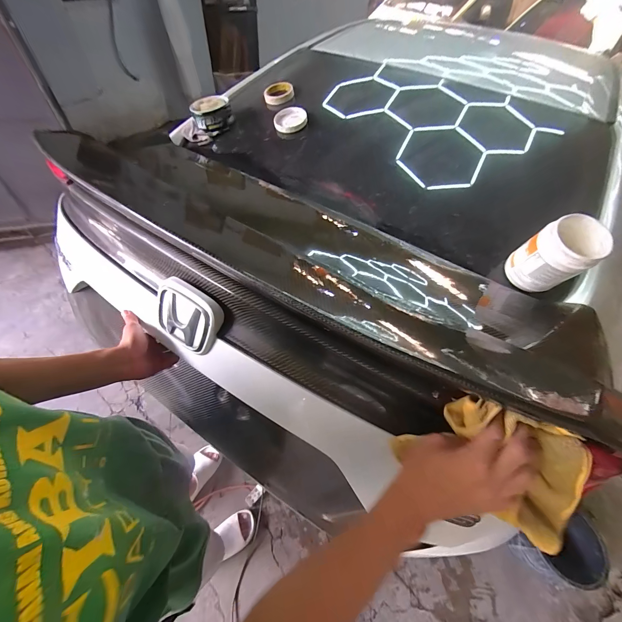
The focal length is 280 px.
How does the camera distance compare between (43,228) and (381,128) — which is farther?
(43,228)

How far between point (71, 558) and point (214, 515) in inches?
42.62

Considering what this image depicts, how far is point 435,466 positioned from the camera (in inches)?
11.49

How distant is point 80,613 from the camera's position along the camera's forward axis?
20.7cm

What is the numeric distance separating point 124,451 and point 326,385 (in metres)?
0.294

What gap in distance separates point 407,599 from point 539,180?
7.239ft

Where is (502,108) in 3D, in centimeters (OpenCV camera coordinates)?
(107.3, -113.4, 155.9)

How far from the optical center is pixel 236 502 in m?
1.124

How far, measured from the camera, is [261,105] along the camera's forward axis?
89.9 centimetres

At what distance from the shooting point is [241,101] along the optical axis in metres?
0.922

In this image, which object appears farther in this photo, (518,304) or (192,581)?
(518,304)

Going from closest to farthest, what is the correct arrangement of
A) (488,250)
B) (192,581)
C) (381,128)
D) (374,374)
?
(374,374)
(192,581)
(488,250)
(381,128)

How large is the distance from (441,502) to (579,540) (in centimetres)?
125.9

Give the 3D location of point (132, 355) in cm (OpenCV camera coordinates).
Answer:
(-28.5, 7.1, 44.4)

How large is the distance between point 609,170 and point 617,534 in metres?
1.487

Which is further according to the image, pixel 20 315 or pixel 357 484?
pixel 20 315

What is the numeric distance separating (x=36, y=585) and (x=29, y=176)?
6.297 ft

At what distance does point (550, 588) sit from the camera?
1.051 metres

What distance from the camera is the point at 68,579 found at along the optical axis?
0.205m

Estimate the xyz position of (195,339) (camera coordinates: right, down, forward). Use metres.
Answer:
(-0.184, 0.046, 0.443)

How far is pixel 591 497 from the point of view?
1.276 meters

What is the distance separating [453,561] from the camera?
3.535 feet

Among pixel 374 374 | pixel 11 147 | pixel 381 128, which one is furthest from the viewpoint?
pixel 11 147
